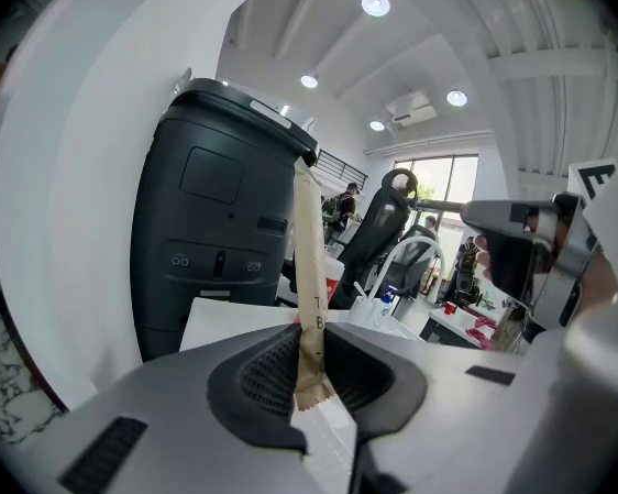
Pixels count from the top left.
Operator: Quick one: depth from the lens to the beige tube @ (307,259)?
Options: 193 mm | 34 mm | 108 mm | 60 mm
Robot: 108 mm
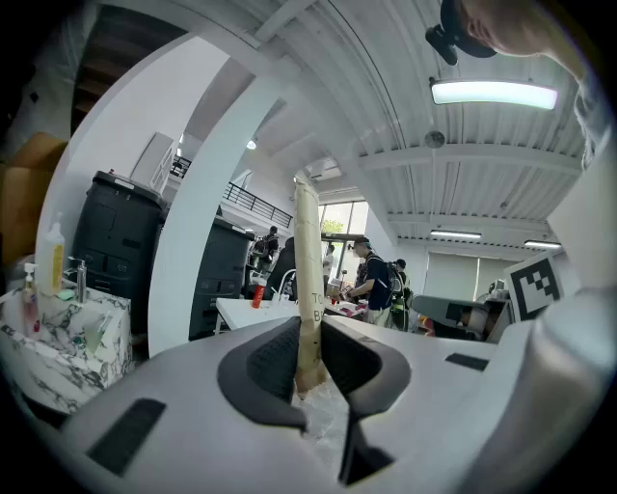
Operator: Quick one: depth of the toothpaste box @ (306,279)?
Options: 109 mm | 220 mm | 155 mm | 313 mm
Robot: 109 mm
